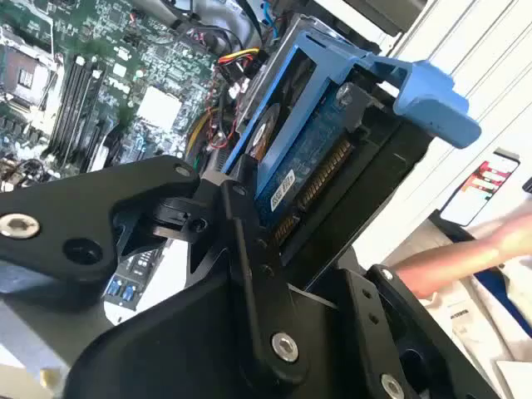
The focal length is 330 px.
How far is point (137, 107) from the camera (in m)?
0.423
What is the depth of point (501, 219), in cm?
68.6
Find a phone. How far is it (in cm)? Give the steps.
Position in the image: (492, 185)
Edge pixels: (452, 221), (504, 156)
Size in pixels = √((504 - 452)² + (221 - 156)²) = 83 px
Actual size ≈ 15.7 cm
Depth = focal length × actual size / size in pixels = 330 × 15.7 / 83 = 62.4 cm
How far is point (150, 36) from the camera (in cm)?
38.2
